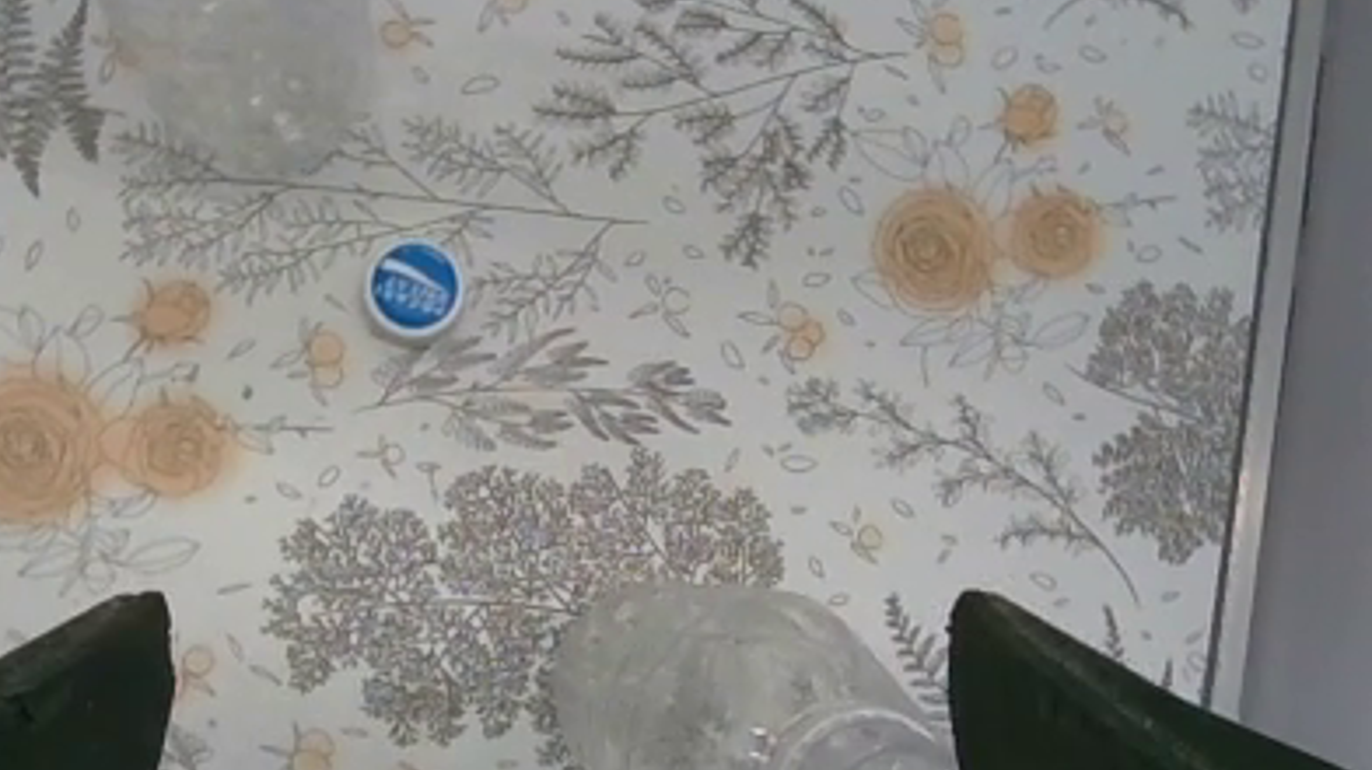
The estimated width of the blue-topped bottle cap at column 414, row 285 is 2.8 cm.
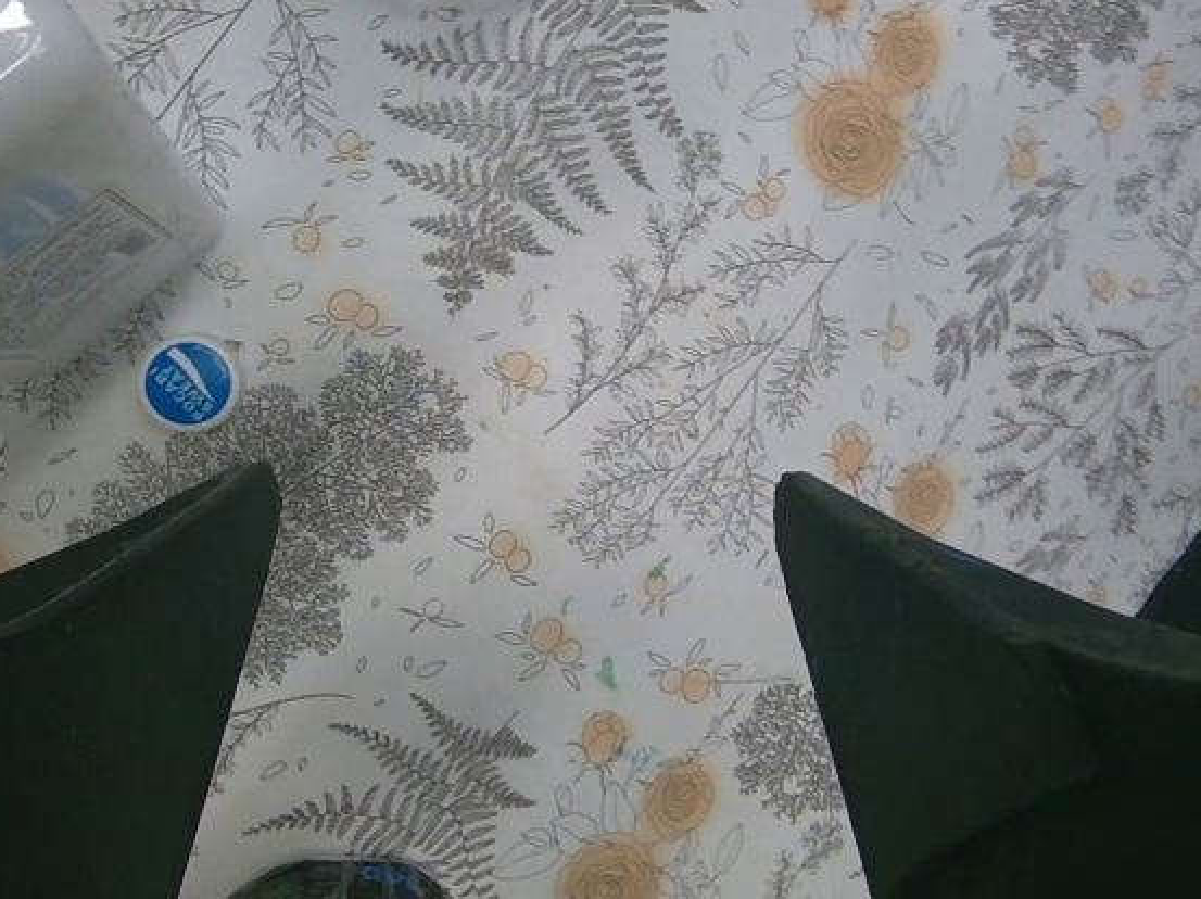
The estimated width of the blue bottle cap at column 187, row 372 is 2.7 cm.
